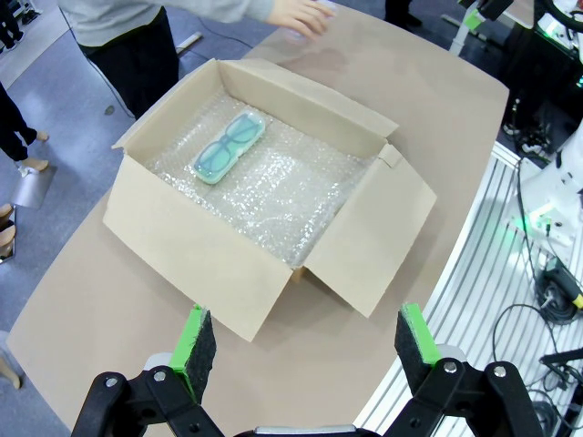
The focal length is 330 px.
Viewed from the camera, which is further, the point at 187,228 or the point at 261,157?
the point at 261,157

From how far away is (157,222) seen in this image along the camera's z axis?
1.570 ft

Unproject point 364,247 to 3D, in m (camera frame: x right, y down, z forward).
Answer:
(0.102, 0.033, 0.454)

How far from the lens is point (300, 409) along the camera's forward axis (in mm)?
440

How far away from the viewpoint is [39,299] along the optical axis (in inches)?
19.28

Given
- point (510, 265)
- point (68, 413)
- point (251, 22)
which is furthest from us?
point (251, 22)

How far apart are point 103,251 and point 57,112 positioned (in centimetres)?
212.7

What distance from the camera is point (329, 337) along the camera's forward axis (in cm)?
48.2

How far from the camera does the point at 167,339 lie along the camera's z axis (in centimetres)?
47.6

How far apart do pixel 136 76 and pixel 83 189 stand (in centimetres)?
107.1

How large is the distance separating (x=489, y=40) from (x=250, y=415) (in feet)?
10.017

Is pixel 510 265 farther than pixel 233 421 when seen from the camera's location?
Yes

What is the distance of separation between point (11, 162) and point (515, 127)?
11.147 feet

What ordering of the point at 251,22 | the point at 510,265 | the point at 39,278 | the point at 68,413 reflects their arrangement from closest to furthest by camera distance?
the point at 68,413 < the point at 510,265 < the point at 39,278 < the point at 251,22

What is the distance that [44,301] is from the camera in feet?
1.605

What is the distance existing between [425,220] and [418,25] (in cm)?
237.6

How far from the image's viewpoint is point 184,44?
2.001 metres

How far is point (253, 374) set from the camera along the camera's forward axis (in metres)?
0.460

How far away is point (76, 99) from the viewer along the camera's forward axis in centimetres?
193.7

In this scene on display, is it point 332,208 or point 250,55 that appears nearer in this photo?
point 332,208

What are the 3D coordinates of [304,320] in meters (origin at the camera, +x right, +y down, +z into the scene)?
(0.020, 0.149, 0.492)

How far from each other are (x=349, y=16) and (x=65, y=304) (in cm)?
97.1

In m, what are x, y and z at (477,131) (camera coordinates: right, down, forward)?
(0.412, -0.205, 0.634)
